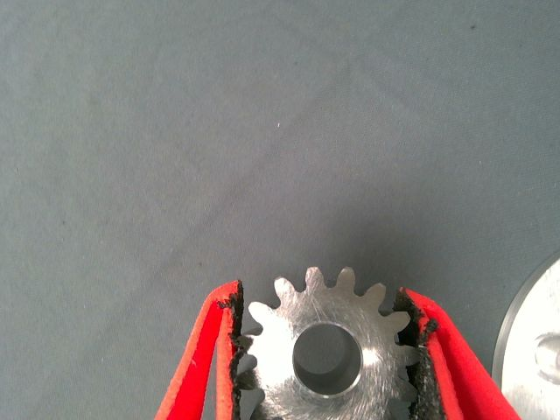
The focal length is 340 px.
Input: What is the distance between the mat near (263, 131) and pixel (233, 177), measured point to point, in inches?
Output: 1.0 in
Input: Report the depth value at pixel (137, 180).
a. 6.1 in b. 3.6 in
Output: a
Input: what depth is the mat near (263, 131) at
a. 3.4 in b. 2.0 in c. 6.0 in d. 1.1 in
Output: c
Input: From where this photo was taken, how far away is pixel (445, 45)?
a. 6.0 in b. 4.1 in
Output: a
